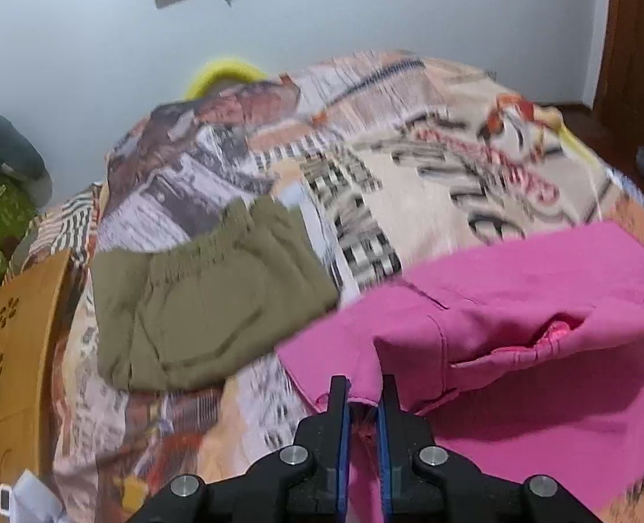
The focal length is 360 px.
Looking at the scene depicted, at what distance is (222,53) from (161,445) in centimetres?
134.7

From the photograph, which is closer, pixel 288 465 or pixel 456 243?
pixel 288 465

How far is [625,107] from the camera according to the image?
137.5 cm

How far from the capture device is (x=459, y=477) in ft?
0.204

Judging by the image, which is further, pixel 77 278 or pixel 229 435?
pixel 77 278

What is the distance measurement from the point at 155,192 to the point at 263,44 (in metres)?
1.001

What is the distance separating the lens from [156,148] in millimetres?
570

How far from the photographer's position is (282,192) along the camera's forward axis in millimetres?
453

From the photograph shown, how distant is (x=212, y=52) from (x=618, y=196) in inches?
53.56

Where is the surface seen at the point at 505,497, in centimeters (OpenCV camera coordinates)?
(3.9, 5.1, 5.7)

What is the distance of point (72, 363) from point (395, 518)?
42.5cm

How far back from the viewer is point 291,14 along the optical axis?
113.4 centimetres

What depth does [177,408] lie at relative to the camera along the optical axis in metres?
0.299

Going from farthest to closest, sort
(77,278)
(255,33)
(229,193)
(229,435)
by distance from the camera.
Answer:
(255,33), (77,278), (229,193), (229,435)

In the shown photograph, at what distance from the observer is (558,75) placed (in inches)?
62.00

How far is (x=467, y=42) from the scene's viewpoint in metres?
1.368

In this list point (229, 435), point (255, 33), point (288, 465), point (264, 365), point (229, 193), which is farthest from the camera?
point (255, 33)

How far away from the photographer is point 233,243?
38.6 centimetres

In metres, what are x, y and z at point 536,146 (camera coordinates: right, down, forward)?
(0.269, -0.158, 0.381)

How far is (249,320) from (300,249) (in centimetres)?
8.5

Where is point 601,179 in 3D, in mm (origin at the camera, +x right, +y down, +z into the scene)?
(333, -111, 326)

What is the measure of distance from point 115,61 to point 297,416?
4.684 feet

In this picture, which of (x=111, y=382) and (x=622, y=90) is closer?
(x=111, y=382)
